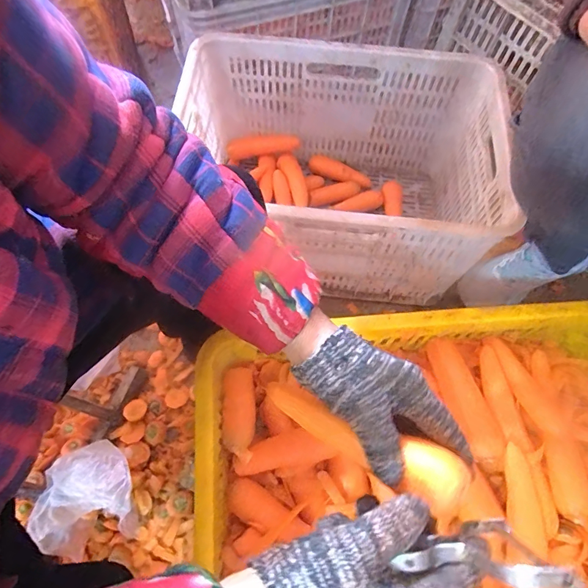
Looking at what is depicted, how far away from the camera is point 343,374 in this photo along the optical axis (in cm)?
27.0

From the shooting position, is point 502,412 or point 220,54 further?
point 220,54

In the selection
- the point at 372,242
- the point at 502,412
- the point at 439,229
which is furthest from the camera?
the point at 372,242

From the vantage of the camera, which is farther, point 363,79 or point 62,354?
point 363,79

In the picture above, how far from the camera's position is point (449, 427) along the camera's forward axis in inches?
10.90

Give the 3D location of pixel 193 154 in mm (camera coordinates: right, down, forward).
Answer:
(-74, -103, 290)

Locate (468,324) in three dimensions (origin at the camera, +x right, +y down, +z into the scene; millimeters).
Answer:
(215, 38, 484)

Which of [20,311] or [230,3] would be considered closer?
[20,311]

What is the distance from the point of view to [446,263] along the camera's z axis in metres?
0.647

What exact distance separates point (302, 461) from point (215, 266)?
0.299 meters

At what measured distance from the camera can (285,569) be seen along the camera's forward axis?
8.53 inches

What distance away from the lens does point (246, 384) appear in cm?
50.6

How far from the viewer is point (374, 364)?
0.275 meters

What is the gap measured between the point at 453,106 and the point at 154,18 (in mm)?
885

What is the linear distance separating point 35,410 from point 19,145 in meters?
0.153

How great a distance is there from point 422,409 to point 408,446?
0.027 meters

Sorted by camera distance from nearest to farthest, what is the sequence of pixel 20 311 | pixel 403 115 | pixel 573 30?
1. pixel 20 311
2. pixel 573 30
3. pixel 403 115

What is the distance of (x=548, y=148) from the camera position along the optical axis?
16.33 inches

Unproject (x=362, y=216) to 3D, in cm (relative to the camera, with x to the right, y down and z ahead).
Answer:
(9.3, -10.5, 53.4)

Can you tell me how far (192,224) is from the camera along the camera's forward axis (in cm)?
27.7

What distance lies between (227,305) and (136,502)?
515 mm

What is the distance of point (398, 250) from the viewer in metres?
0.617

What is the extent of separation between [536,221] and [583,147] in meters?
0.202
